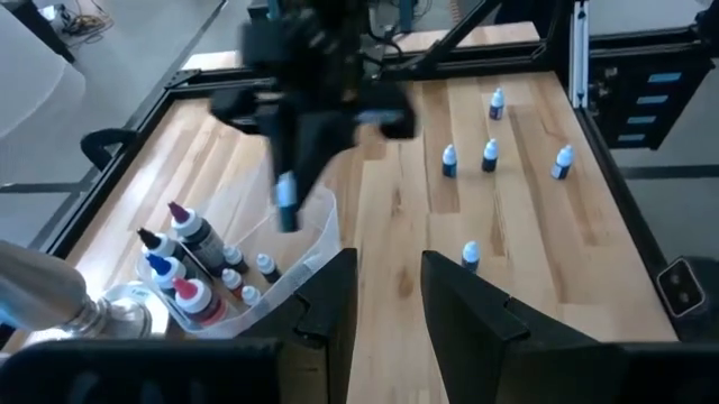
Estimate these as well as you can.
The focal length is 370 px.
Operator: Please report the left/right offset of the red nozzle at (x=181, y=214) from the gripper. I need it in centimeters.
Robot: That's 20.0cm to the left.
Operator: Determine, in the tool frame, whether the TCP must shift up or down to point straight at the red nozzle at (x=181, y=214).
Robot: The gripper should go down.
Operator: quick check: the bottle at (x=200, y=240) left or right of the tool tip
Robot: From what I can see, left.
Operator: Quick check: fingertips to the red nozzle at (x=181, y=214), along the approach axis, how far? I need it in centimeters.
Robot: 25.6cm along the approach axis.
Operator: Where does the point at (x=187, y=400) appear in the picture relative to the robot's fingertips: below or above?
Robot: In the picture, the point at (x=187, y=400) is below the robot's fingertips.
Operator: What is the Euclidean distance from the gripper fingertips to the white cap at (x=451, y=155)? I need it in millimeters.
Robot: Something like 407mm.
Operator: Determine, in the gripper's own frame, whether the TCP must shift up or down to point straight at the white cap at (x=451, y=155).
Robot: Move the gripper down.
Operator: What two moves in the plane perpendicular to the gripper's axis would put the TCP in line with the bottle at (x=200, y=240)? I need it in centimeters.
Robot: It's 18.8cm to the left and 11.6cm down.
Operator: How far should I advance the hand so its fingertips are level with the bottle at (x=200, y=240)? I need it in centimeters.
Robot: 26.3cm along the approach axis.
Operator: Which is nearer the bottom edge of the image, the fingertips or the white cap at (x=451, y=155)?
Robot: The fingertips are nearer the bottom of the image than the white cap at (x=451, y=155).
